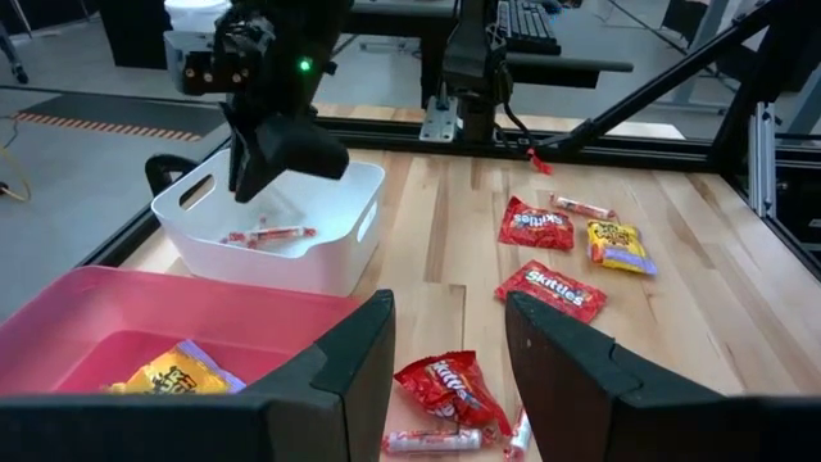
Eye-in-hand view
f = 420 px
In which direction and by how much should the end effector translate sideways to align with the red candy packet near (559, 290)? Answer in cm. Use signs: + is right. 13.0
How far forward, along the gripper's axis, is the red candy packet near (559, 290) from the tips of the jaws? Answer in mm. 264
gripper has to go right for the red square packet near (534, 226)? yes
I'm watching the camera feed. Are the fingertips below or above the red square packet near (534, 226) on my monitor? below
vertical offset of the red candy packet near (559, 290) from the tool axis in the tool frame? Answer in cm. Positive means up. -13.3
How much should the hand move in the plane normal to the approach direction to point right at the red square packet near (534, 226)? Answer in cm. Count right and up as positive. [12.6, -9.8]
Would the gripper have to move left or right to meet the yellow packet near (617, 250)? right
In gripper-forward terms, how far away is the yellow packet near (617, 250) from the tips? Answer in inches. 12.3
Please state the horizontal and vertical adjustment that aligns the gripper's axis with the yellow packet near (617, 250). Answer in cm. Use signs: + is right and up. [20.4, -11.0]
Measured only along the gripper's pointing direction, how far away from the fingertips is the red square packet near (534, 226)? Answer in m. 0.354
